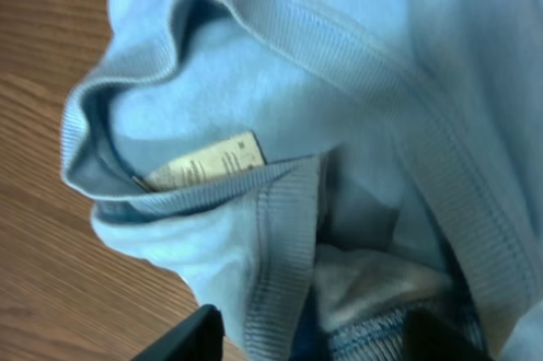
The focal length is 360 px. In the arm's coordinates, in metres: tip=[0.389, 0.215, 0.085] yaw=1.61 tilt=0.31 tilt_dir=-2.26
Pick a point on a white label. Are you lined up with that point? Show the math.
White label: at (217, 165)
Where the gripper would land: (324, 296)
Error right in the picture ≈ -0.053 m
Error up in the picture ≈ 0.034 m
Picture right, in the arm's axes = (cos(yaw), sin(yaw)) = (cos(1.61), sin(1.61)) = (-0.039, 0.999)
Picture up, in the arm's axes = (-sin(yaw), cos(yaw)) = (-0.999, -0.039)
Move = error right · picture right + error up · picture up = -0.053 · (-0.039, 0.999) + 0.034 · (-0.999, -0.039) = (-0.032, -0.054) m
Goal = tip + move = (0.389, 0.215) + (-0.032, -0.054) = (0.357, 0.161) m
Length of the move = √((-0.032)² + (-0.054)²) = 0.063 m
Lined up (within 0.02 m)? 0.063 ≥ 0.02, so no
